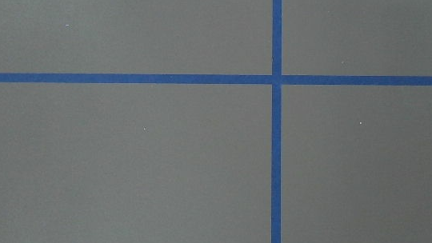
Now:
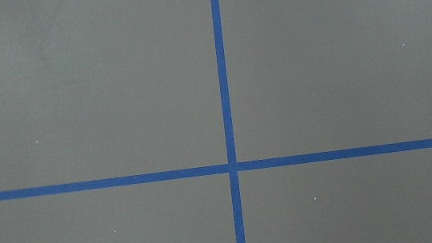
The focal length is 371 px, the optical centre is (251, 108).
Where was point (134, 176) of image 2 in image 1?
[170, 75]
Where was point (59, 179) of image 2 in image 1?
[89, 68]
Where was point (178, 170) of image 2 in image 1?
[218, 75]
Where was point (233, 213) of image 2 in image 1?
[271, 126]
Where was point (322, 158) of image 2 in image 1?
[374, 82]
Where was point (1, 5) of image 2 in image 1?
out of view
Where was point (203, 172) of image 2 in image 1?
[244, 80]
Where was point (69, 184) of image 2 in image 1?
[99, 74]
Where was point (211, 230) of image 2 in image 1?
[246, 142]
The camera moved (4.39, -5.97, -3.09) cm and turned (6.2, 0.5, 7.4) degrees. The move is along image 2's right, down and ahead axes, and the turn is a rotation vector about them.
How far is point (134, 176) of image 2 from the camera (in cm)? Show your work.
In image 1: (170, 75)
Lens distortion: small
Without the rotation = (170, 75) rotated by (-6.2, -0.5, -7.4) degrees = (166, 126)
Parallax in y = 126 − 176 = -50 px
Pixels from centre = 126 − 108 = 18 px
Depth = (focal length × move down − pixels from centre × move ahead) ÷ parallax = (371 × (-5.97) − 18 × (-3.09)) ÷ (-50) = (-2214.87 − (-55.62)) ÷ (-50) = -2159.25 ÷ (-50) = 43.2 cm
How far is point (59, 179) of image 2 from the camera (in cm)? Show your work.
In image 1: (89, 68)
Lens distortion: small
Without the rotation = (89, 68) rotated by (-6.2, -0.5, -7.4) degrees = (84, 130)
Parallax in y = 130 − 179 = -49 px
Pixels from centre = 130 − 108 = 22 px
Depth = (focal length × move down − pixels from centre × move ahead) ÷ parallax = (371 × (-5.97) − 22 × (-3.09)) ÷ (-49) = (-2214.87 − (-67.98)) ÷ (-49) = -2146.89 ÷ (-49) = 43.8 cm
